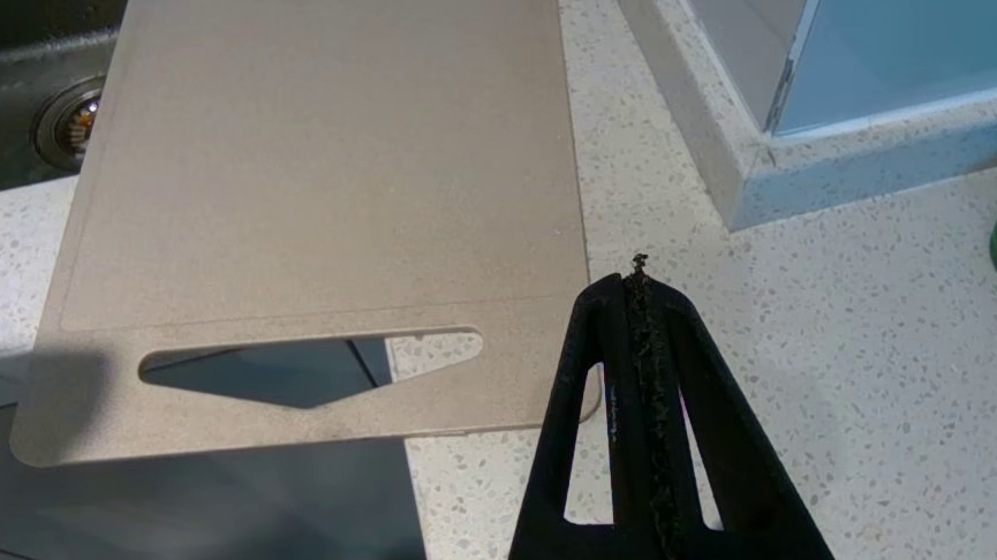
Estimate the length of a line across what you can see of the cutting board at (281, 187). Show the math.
Actual size ≈ 26.1 cm
Opposite edges: (77, 187), (576, 187)
Size in pixels = 576 - 77 = 499 px
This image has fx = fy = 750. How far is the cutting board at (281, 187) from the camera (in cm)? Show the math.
Distance = focal length × actual size / size in pixels = 750 × 26.1 / 499 = 39.2 cm
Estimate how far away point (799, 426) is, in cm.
32.0
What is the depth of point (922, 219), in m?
0.36
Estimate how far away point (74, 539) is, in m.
0.59
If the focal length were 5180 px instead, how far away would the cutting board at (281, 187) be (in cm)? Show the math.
Distance = focal length × actual size / size in pixels = 5180 × 26.1 / 499 = 270.9 cm
